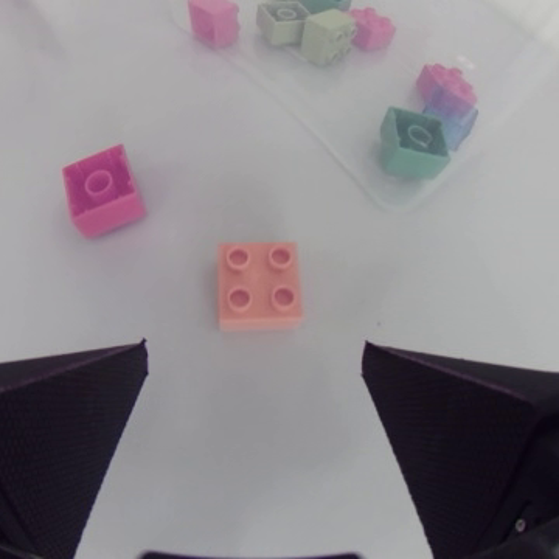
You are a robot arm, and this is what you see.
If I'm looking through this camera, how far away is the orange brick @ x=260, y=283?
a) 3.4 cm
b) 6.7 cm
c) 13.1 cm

c

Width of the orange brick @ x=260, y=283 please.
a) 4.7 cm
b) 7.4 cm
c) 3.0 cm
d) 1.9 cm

c

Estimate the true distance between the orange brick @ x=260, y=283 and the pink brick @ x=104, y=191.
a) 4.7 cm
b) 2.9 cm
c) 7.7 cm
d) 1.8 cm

c

